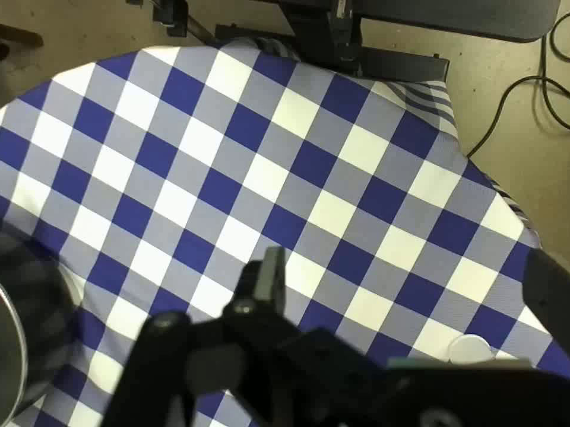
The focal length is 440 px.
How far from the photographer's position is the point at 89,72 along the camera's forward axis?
53.2cm

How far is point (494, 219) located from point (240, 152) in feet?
0.964

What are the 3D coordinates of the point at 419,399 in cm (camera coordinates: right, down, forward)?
(2.3, 3.2, 7.4)

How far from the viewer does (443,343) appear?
491 millimetres

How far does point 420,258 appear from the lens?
0.481 metres

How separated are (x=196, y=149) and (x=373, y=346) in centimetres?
31.2

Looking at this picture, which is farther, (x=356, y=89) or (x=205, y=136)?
(x=205, y=136)

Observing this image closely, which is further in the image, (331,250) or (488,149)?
(488,149)

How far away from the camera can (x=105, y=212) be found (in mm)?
554

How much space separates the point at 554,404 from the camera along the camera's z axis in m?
0.083

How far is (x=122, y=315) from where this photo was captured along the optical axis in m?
0.571

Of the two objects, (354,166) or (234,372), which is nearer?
(234,372)

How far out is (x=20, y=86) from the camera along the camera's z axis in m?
1.376

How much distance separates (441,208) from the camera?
0.468 meters

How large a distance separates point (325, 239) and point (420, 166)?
13.4 centimetres

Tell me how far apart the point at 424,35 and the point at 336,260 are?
0.863 m

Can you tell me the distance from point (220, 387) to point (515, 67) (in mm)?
1223

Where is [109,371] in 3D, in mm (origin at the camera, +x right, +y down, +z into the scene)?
(-227, 207, 589)

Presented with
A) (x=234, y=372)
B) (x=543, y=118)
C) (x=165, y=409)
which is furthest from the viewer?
(x=543, y=118)

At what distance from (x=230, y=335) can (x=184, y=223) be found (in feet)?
1.435

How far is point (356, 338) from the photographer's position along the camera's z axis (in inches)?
20.16

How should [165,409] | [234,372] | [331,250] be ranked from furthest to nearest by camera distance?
1. [331,250]
2. [234,372]
3. [165,409]

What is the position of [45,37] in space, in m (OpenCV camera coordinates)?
(-0.694, -0.515, 1.336)
